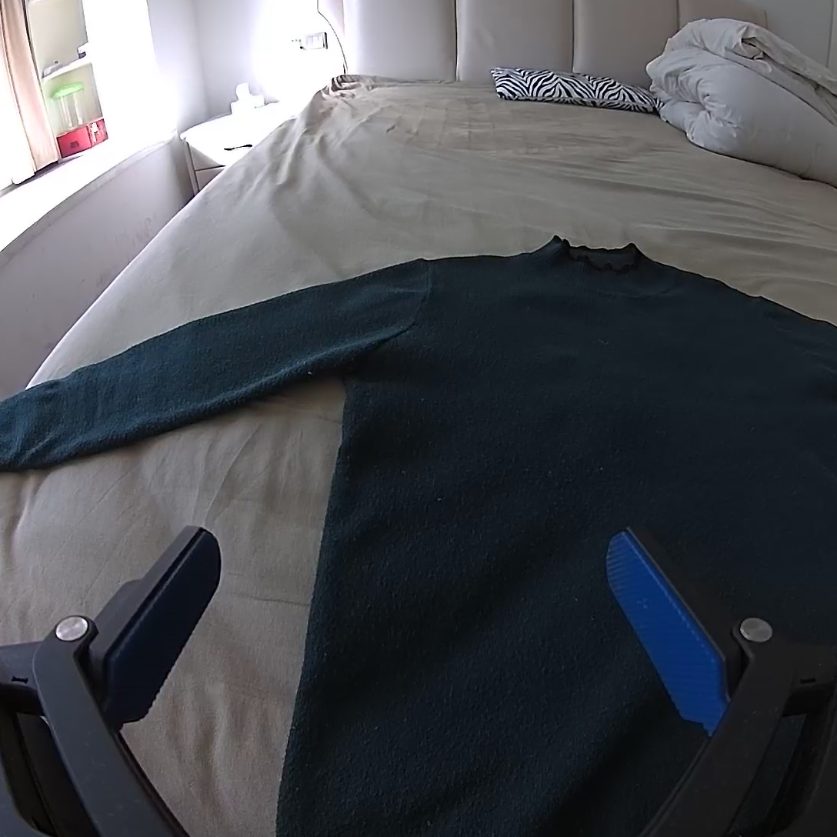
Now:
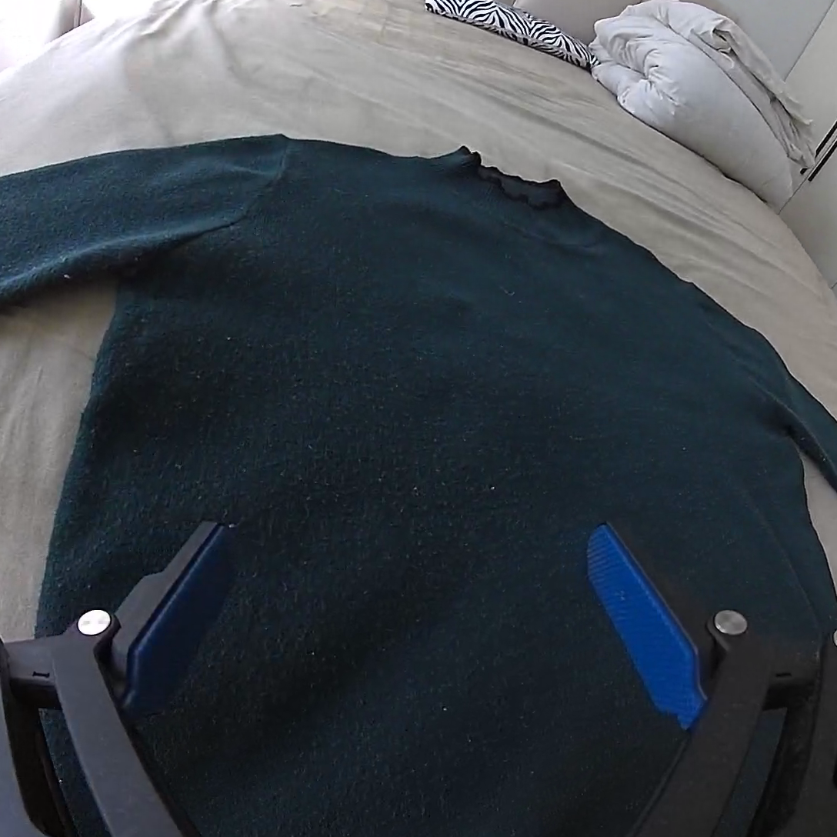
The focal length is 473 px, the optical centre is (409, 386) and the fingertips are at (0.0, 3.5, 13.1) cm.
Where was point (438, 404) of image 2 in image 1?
[560, 422]
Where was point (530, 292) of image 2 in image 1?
[620, 340]
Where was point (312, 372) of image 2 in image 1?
[478, 413]
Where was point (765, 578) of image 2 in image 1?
[834, 516]
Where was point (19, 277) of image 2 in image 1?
[272, 377]
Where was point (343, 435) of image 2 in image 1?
[501, 446]
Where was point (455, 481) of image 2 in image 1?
[575, 467]
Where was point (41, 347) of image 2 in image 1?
[297, 417]
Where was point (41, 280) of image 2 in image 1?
[291, 377]
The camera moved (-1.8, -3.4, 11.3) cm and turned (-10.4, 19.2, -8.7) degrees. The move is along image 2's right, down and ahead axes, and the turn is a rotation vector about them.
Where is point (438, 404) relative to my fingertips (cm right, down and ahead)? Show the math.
Same point in image 1: (560, 422)
Lens distortion: small
Without the rotation = (560, 422) rotated by (10.4, -19.2, 8.7) degrees = (396, 345)
Shift in y = 345 - 404 = -59 px
Pixels from centre = 345 - 386 = -41 px
Depth = (focal length × move down - pixels from centre × move ahead) / shift = (473 × (-3.4) - (-41) × 11.3) / (-59) = (-1608.2 - (-463.3)) / (-59) = -1144.9 / (-59) = 19.4 cm
Right of the camera = (x - centre x) × depth / focal length = (438 - 409) × 19.4 / 473 = 1.2 cm
Down from the camera = (y - centre y) × depth / focal length = (404 - 386) × 19.4 / 473 = 0.7 cm
Offset = (right, down, depth) - fingertips = (1.2, 0.7, 19.4) - (0.0, 3.5, 13.1) = (1.2, -2.8, 6.3) cm
Between the fingers? no
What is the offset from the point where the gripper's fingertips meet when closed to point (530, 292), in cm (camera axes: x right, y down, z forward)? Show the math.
Same point in image 1: (620, 340)
Lens distortion: too large to triangulate
Estimated depth ≈ 27.9 cm
Right of the camera ≈ 7.4 cm
Down from the camera ≈ -5.8 cm
Offset = (right, down, depth) - fingertips = (7.4, -5.8, 27.9) - (0.0, 3.5, 13.1) = (7.4, -9.3, 14.8) cm
Between the fingers? no
